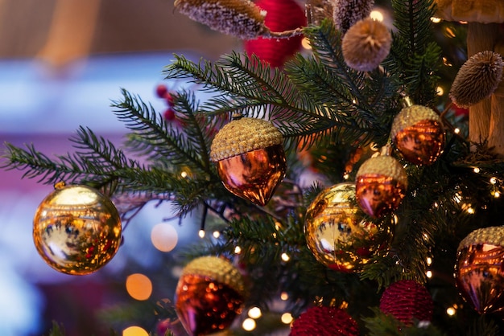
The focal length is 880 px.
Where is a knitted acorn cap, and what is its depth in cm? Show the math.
Position in the image: (244, 137)
Opposite edges: (210, 147), (276, 129)
Size in the image = sqrt((276 - 210)**2 + (147 - 129)**2) = 68 px
Physical size ~ 6.2 cm
Distance = focal length * physical size / size in the image = 880 * 6.2 / 68 = 80.2 cm
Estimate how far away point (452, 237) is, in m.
0.90
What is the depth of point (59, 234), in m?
0.82
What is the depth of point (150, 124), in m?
0.90
